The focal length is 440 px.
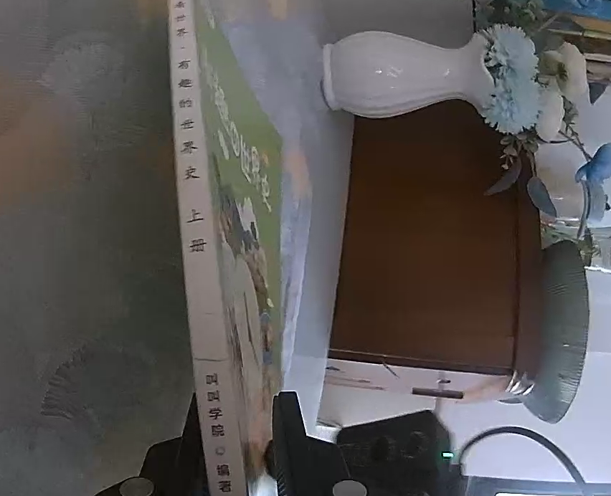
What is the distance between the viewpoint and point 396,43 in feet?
1.32

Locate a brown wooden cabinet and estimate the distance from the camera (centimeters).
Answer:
(429,244), 49.6 centimeters

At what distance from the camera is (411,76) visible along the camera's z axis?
15.79 inches

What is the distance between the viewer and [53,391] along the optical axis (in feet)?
0.38

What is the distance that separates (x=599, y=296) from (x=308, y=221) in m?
1.52

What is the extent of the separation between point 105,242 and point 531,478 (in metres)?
1.90

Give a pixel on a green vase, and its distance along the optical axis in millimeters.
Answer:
[562, 330], 467 millimeters

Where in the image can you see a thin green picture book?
(243, 216)

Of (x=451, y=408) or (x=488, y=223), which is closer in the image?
(x=488, y=223)

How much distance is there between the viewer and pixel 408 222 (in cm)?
51.1

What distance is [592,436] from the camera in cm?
133.8

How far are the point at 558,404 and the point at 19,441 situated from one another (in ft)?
1.93

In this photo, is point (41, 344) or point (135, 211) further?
point (135, 211)

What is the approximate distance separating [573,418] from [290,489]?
5.800 feet

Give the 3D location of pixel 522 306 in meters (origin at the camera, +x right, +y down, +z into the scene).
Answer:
(0.241, 0.058, 0.443)

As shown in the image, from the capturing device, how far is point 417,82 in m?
0.40

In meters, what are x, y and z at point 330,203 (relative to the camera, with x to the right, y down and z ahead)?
(0.026, -0.046, 0.448)

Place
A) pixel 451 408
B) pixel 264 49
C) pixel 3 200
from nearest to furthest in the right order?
pixel 3 200 → pixel 264 49 → pixel 451 408

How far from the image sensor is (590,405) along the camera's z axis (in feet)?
4.47

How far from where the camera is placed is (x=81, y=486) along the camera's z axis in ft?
0.40
